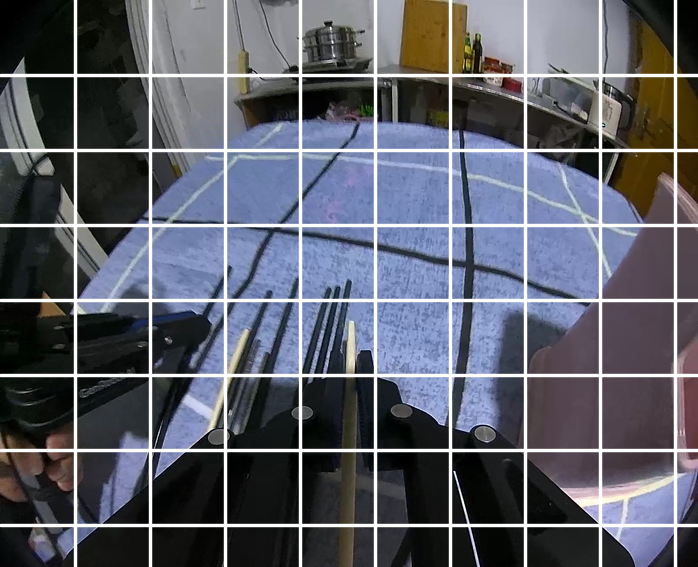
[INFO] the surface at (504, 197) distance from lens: 24 centimeters
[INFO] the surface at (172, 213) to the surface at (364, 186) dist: 24 centimeters
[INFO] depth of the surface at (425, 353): 15 centimeters
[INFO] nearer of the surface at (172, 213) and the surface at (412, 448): the surface at (412, 448)
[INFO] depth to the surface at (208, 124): 90 centimeters
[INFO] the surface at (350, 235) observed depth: 22 centimeters
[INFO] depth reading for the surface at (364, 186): 26 centimeters
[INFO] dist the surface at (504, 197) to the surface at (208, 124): 121 centimeters
